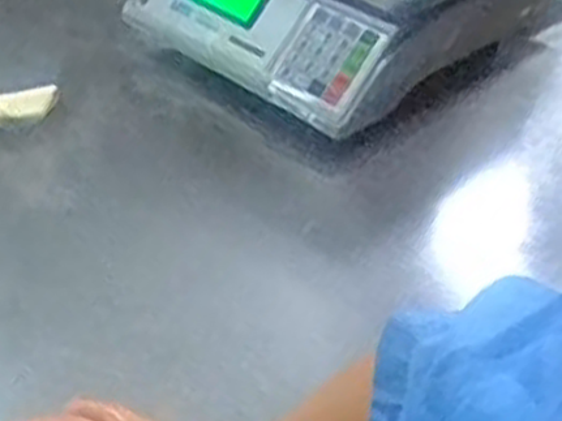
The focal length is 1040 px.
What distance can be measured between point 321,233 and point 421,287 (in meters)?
0.091

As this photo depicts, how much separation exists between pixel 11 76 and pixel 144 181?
225 millimetres

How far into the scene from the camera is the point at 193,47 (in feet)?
3.117

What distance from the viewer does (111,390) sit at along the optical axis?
0.657 meters

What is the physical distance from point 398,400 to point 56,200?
485 mm

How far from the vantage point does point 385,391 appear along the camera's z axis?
39.9 centimetres

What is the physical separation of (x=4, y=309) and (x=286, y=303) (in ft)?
0.652

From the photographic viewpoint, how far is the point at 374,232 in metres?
0.841

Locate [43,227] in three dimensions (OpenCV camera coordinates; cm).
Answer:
(-18.2, 1.3, 78.2)

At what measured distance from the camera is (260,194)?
2.767ft

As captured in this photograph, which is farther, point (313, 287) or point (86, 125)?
point (86, 125)

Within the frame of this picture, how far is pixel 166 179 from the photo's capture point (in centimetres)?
84.8

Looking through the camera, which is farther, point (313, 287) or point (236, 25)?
point (236, 25)

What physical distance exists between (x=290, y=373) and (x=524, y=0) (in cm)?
46.9

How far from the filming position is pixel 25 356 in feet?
2.194

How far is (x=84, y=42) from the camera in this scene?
1021 mm

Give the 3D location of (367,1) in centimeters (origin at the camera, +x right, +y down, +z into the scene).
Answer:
(6.9, -17.0, 87.0)

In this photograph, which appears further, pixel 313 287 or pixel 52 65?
pixel 52 65

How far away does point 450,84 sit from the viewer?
924mm

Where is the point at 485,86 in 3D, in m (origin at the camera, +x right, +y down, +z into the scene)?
(0.183, -0.111, 0.964)

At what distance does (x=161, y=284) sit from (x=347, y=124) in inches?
8.69
